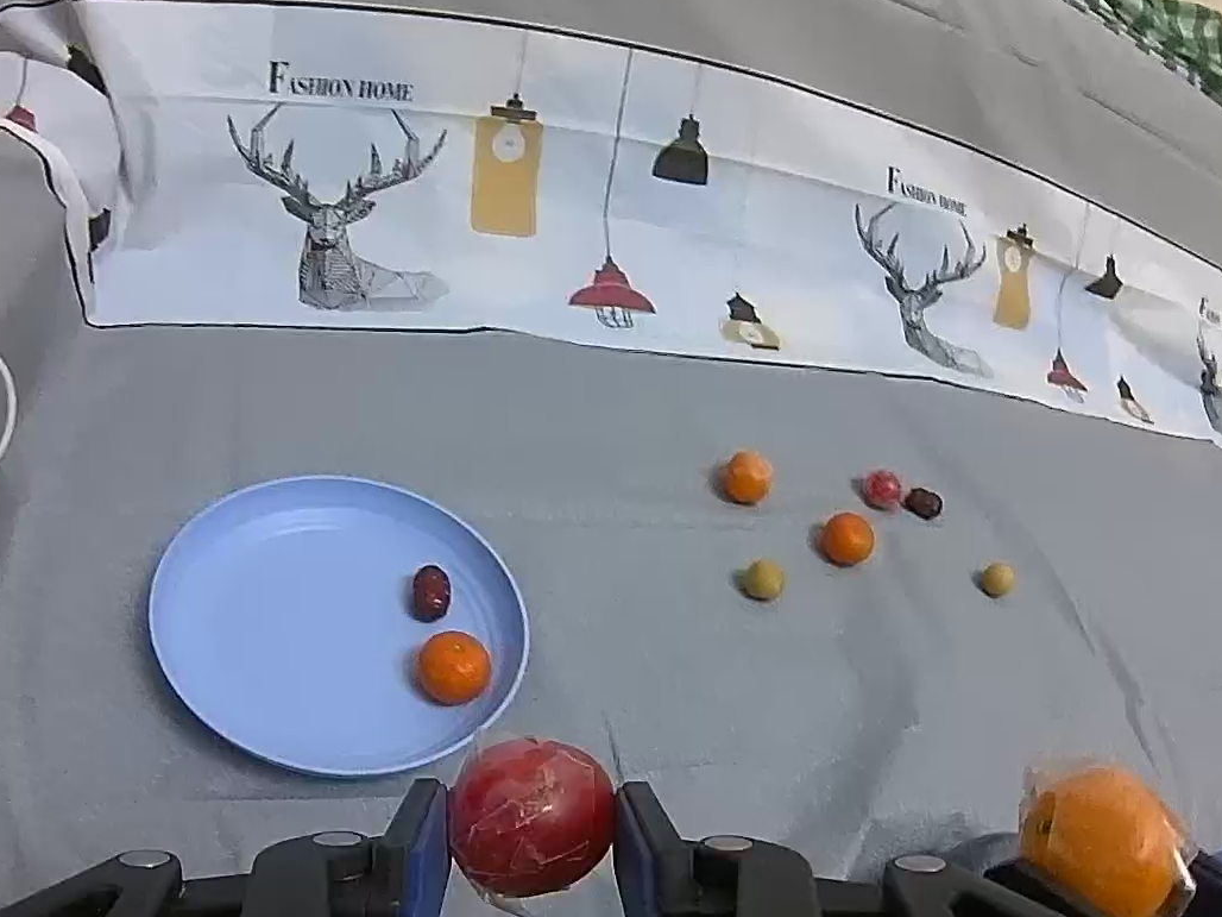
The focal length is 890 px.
Query: Would you say the blue plate is wider than 33 cm? (yes/no)
Result: No.
Query: how far between the bed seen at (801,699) and the date seen at (429,592)
Result: 22.5 cm.
Query: What's farther from the viewpoint: the date or the red apple?
Result: The date.
Query: The bed and the tangerine: which of them is farther from the lens?
Result: The bed.
